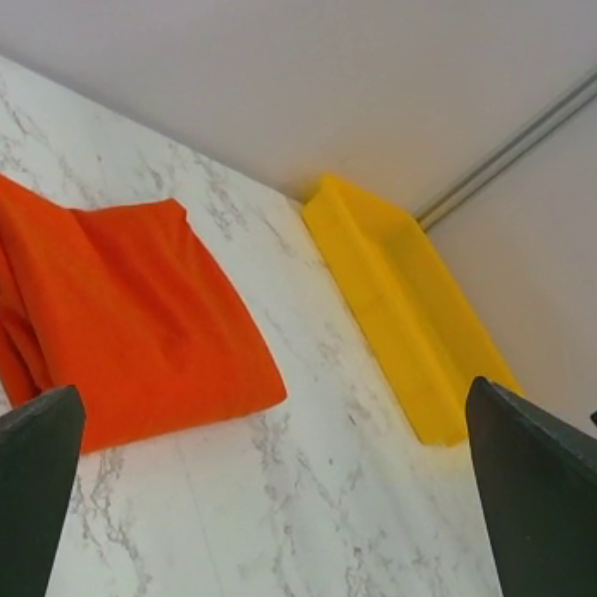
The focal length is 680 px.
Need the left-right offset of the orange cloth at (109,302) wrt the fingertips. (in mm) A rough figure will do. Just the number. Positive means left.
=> 108
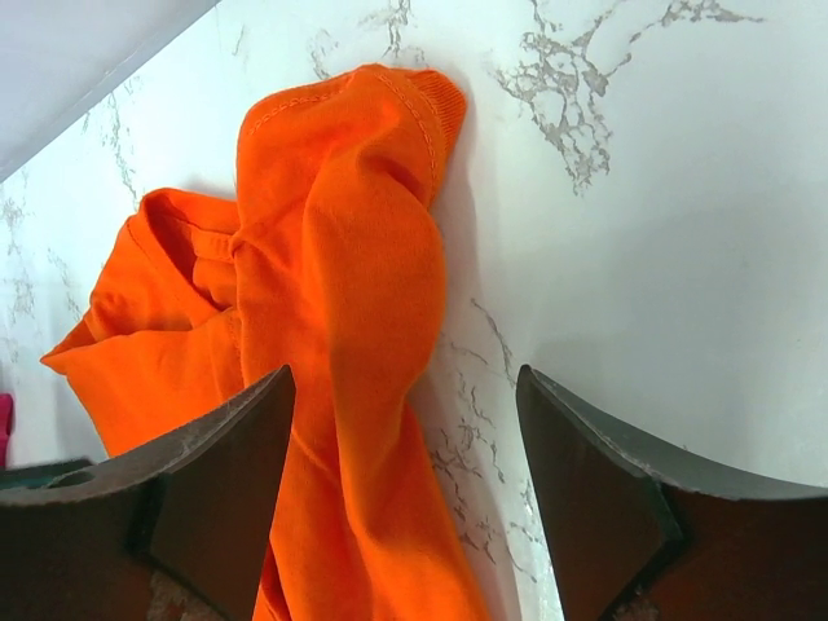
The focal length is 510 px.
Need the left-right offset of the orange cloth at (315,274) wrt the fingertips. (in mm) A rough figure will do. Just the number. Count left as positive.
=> 27
